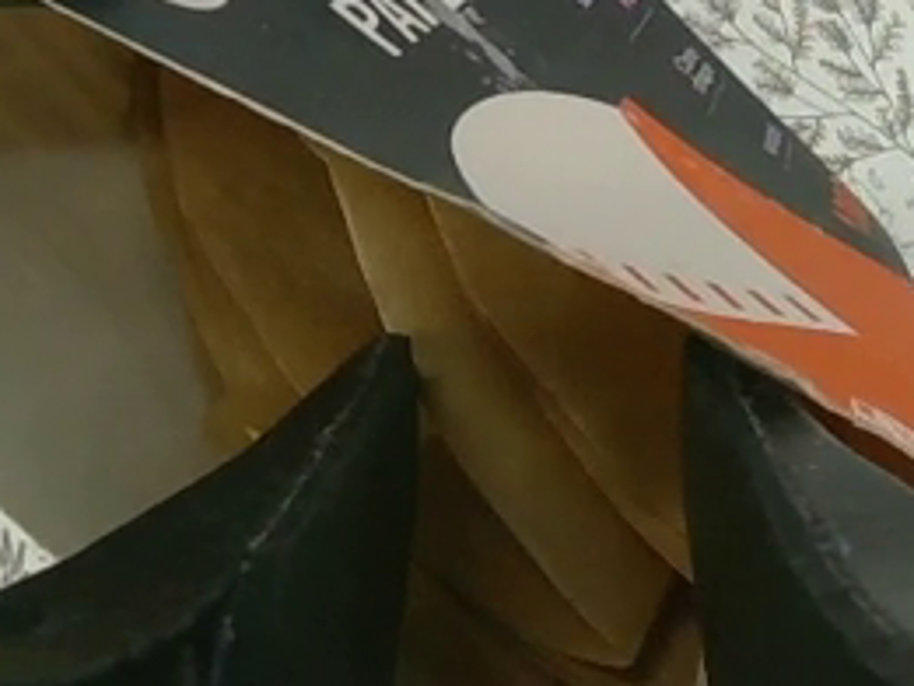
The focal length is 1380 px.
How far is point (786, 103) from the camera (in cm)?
51.9
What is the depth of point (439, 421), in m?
0.15
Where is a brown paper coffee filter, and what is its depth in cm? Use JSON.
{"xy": [499, 435], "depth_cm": 15.2}
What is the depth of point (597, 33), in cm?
21.3
